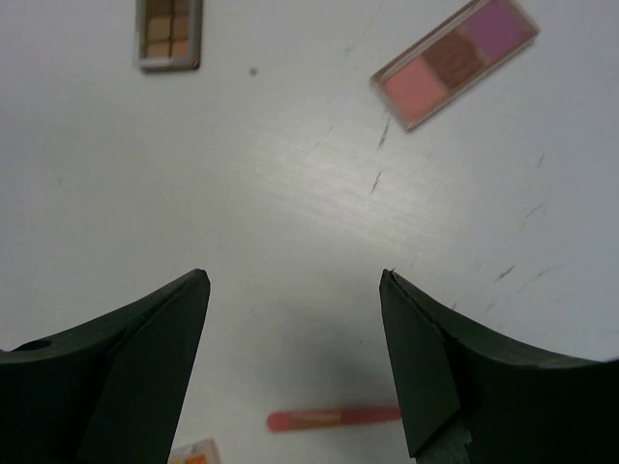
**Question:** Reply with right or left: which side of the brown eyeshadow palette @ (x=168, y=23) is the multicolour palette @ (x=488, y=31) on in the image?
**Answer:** Right.

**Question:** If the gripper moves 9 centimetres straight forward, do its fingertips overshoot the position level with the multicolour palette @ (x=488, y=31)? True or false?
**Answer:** False.

